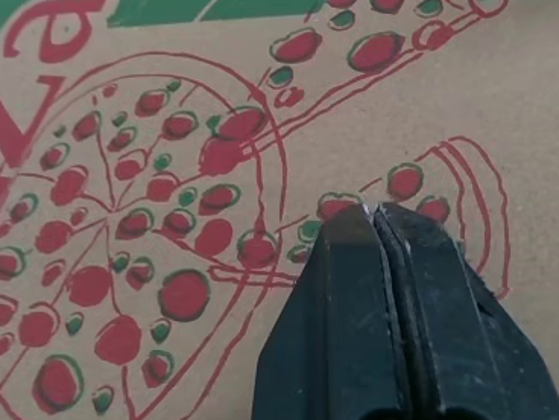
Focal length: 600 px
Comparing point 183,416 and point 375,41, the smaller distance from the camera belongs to point 183,416.
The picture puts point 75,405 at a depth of 3.9 inches.
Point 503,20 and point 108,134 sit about 3.4 inches from each other.
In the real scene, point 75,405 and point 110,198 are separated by 1.6 inches, point to point.
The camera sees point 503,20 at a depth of 4.4 inches.
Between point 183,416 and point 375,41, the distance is 3.1 inches.
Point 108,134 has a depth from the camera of 5.2 inches.
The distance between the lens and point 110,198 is 4.8 inches.
